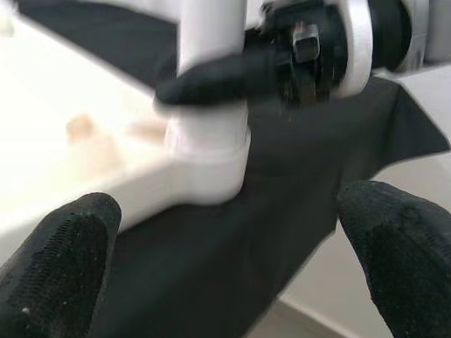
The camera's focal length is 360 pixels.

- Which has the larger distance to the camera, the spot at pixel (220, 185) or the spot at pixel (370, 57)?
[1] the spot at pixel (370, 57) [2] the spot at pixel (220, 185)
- 2
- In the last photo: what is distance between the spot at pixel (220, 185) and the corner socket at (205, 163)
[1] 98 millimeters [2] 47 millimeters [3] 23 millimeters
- 3
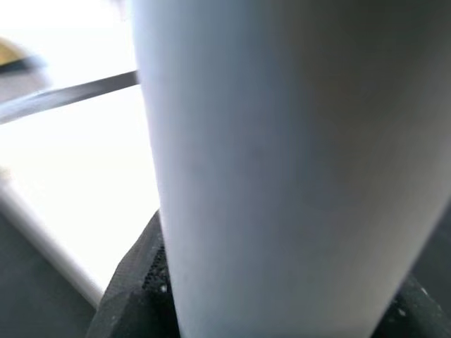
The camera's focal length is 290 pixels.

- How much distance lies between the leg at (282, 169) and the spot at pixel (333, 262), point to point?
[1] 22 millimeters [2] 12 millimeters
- 1
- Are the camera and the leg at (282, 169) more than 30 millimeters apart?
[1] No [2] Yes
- 2
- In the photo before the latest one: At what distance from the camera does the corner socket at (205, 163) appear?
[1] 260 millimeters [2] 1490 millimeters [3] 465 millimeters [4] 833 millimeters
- 1
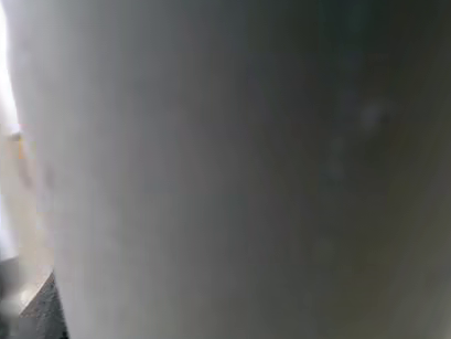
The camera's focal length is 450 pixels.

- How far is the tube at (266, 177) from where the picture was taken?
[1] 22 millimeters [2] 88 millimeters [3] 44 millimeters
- 3
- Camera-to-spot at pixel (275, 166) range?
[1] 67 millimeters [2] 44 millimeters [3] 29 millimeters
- 2
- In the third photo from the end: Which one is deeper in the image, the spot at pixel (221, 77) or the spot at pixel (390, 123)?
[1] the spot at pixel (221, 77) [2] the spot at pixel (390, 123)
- 2
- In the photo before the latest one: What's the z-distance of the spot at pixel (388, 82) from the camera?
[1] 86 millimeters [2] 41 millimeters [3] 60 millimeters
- 2
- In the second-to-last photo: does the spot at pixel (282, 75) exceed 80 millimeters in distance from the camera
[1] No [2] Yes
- 1
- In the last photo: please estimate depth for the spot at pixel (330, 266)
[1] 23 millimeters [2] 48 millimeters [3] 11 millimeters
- 2
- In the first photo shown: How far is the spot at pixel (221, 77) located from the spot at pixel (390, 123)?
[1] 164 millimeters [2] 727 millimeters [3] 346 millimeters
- 3
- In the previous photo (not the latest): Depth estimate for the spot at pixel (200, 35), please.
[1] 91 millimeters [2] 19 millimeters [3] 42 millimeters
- 3
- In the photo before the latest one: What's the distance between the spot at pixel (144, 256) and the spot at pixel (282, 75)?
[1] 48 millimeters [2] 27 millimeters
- 1
